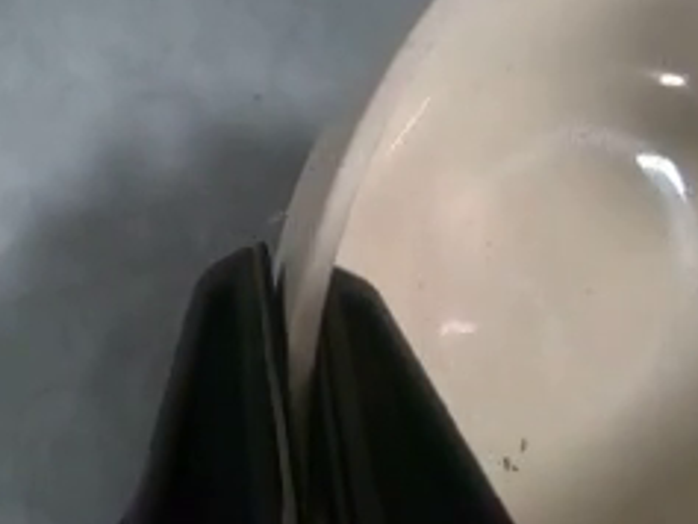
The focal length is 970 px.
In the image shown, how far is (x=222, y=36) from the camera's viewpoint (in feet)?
2.13

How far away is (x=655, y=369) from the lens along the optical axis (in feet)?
0.58

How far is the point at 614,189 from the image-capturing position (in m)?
0.17

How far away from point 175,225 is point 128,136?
6.8cm

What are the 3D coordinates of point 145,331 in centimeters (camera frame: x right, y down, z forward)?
(-14.6, 4.9, 66.9)

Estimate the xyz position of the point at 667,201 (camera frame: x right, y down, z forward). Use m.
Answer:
(0.055, -0.010, 0.178)

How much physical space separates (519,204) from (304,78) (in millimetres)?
515

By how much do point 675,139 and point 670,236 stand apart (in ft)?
0.06

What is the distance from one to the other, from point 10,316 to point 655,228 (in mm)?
553

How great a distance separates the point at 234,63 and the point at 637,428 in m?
0.52

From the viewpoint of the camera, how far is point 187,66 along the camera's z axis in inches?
25.49

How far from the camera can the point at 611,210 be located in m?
0.17

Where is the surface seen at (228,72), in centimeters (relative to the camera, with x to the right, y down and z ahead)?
(-8.4, -12.8, 65.4)

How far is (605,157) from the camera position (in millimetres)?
172

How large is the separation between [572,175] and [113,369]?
0.55m

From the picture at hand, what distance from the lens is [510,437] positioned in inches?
6.75

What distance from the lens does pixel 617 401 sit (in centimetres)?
17.7

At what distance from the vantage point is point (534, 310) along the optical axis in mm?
171
